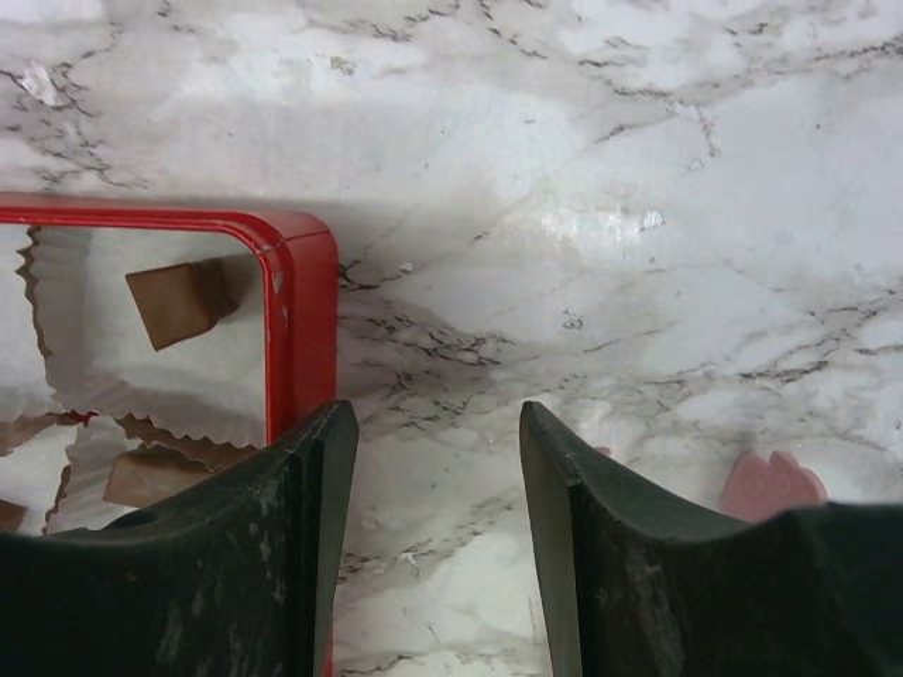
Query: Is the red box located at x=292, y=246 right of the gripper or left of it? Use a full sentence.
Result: The side of the gripper that the red box located at x=292, y=246 is on is the left.
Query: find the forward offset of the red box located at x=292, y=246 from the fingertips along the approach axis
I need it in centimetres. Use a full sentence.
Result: The forward offset of the red box located at x=292, y=246 from the gripper's fingertips along the approach axis is 2.6 centimetres.
